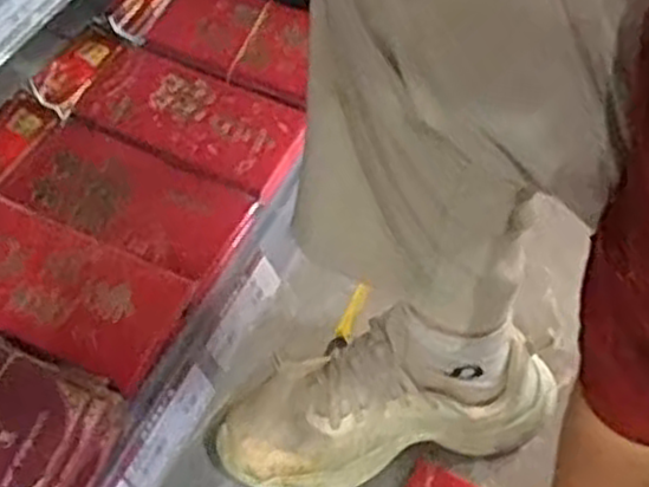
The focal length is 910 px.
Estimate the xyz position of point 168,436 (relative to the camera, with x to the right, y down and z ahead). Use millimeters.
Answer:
(-103, 128, 597)

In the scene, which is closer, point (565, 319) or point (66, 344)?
point (66, 344)

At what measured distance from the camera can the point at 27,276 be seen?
598mm

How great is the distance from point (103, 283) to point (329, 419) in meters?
0.192

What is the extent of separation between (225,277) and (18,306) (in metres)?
0.149

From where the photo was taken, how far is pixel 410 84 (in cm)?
42.3

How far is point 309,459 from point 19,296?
240 millimetres

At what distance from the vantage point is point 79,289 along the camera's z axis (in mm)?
600

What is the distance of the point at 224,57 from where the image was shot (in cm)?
75.9

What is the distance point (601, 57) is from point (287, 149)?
1.165 feet

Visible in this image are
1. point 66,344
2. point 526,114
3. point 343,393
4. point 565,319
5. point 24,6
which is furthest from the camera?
point 565,319

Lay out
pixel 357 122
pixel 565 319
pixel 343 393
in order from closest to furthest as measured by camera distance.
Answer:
pixel 357 122 < pixel 343 393 < pixel 565 319

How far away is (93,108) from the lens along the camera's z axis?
71.5 centimetres

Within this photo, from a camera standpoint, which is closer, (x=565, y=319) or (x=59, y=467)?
(x=59, y=467)

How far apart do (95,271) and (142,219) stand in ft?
0.184

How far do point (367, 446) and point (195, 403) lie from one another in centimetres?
14.3

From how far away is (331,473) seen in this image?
2.230 ft

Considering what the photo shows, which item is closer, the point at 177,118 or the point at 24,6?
the point at 24,6

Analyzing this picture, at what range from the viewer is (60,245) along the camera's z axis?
2.023ft

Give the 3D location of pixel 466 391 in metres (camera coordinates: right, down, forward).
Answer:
(0.101, 0.107, 0.670)

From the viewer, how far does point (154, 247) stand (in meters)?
0.630

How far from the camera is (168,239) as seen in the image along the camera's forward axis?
63.3 centimetres

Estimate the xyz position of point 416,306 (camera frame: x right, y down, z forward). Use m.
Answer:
(0.058, 0.040, 0.587)
